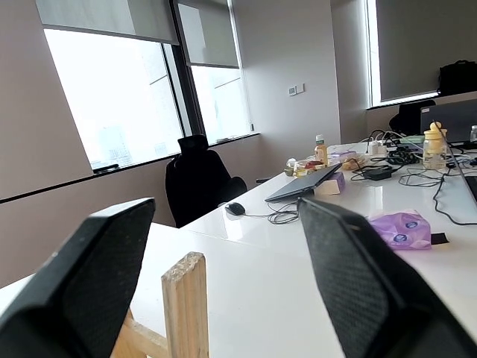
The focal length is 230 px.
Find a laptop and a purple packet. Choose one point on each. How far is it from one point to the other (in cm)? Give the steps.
Laptop: at (300, 186), depth ≈ 89.6 cm
Purple packet: at (405, 230), depth ≈ 47.6 cm
Gap across the image ≈ 14.0 cm
Depth gap = 89.6 - 47.6 = 42.0 cm
Distance = sqrt(gap across the image^2 + depth gap^2) = sqrt(14.0^2 + 42.0^2) = 44.3 cm
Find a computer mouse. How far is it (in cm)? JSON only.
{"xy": [235, 209], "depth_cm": 89.0}
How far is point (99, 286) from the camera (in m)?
0.07
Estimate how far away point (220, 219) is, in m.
0.88
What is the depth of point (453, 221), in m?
0.55
